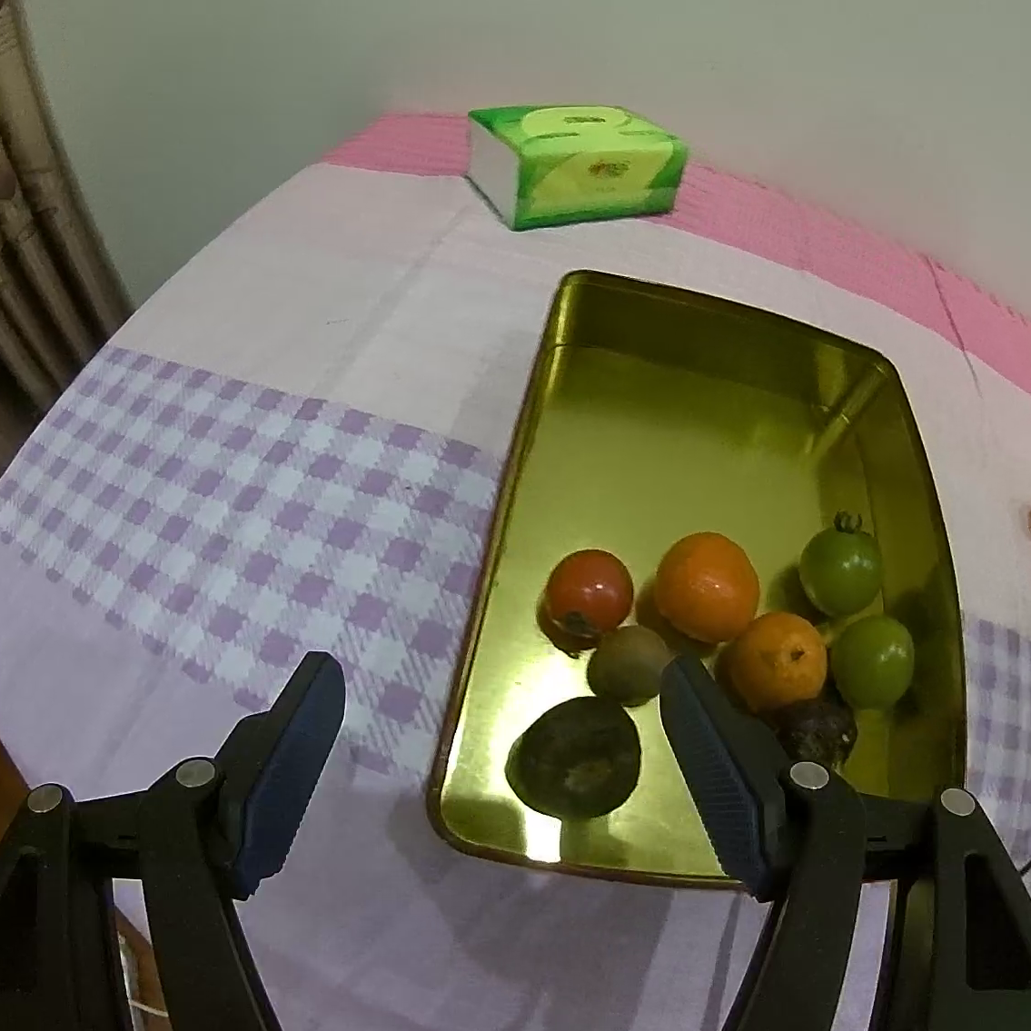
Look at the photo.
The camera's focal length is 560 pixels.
Q1. Which is the shorter object by length in real life, the red tomato located at (589, 588) or the green tissue pack?
A) the red tomato B) the green tissue pack
A1. A) the red tomato

Q2. If the green tissue pack is the reference, is the red tomato located at (589, 588) farther from the camera or closer?
A) closer B) farther
A2. A) closer

Q3. Using the wrist camera's axes, express the position of the gold tray located at (676, 411) relative to the green tissue pack located at (550, 165) as left/right, up/down and forward/back distances.
A) left 0.052 meters, then down 0.168 meters, then back 0.046 meters B) left 0.052 meters, then up 0.168 meters, then back 0.046 meters C) right 0.052 meters, then up 0.168 meters, then back 0.046 meters D) right 0.052 meters, then down 0.168 meters, then back 0.046 meters
A3. D) right 0.052 meters, then down 0.168 meters, then back 0.046 meters

Q4. In the camera image, is the red tomato located at (589, 588) up or down from the green tissue pack?
A) up B) down
A4. B) down

